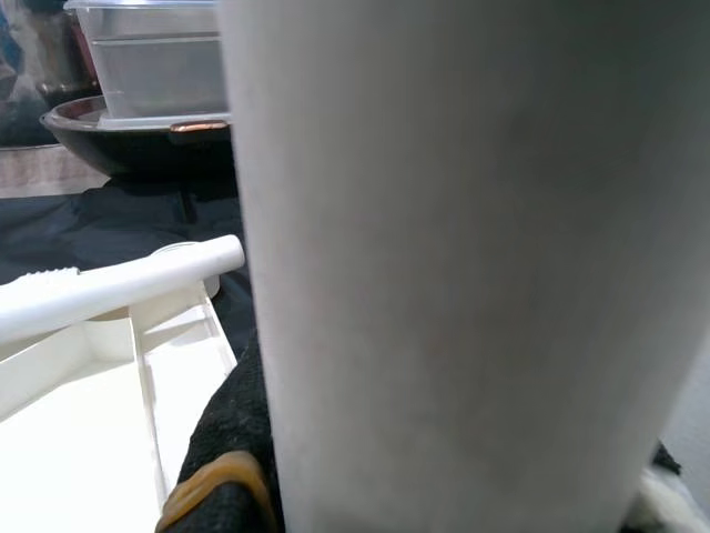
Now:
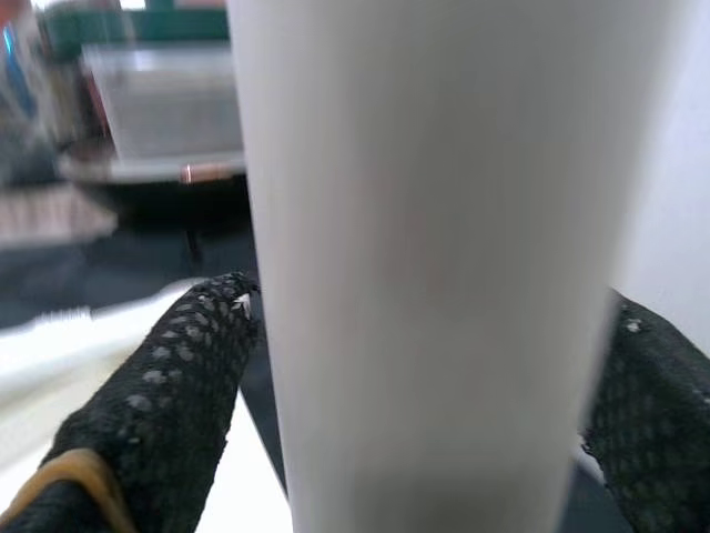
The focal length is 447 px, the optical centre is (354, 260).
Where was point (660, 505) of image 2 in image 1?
out of view
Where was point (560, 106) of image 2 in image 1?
out of view
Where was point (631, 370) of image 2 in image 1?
on the gripper
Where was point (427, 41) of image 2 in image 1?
out of view
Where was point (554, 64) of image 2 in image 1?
out of view
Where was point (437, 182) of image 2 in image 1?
out of view
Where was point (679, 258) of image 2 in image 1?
out of view
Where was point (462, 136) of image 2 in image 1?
out of view
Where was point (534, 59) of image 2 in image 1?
out of view
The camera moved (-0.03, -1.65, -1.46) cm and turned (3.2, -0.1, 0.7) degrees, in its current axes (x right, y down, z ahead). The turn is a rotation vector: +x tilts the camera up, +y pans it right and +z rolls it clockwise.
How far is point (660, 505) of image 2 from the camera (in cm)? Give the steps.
In image 1: out of view, so can't triangulate
Estimated depth ≈ 6.4 cm
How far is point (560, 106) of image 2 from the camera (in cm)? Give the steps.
In image 1: out of view, so can't triangulate
Estimated depth ≈ 3.8 cm
